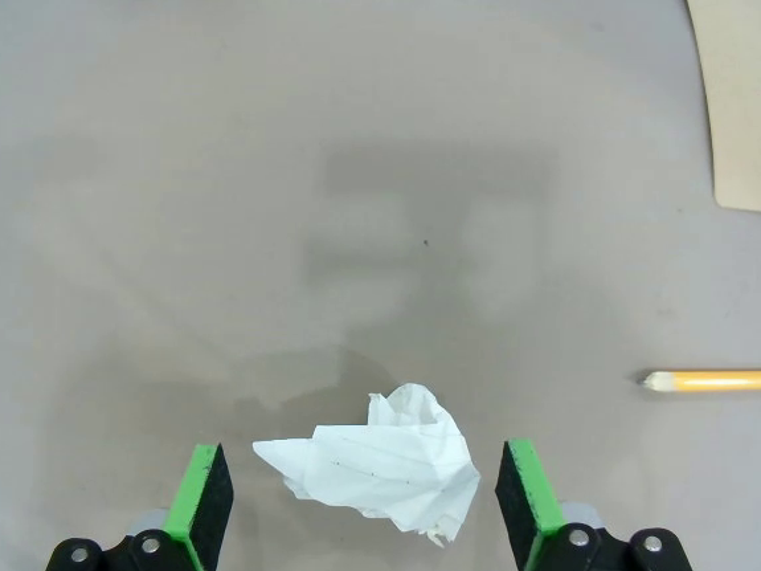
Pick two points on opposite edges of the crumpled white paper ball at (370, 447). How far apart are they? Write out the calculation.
True size ~ 3.5 cm
Edges: (351, 508), (389, 393)
Size in pixels = sqrt((389 - 351)**2 + (508 - 393)**2) = 121 px
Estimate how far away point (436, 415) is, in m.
0.123
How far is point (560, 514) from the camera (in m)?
0.097
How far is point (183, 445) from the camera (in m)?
0.171
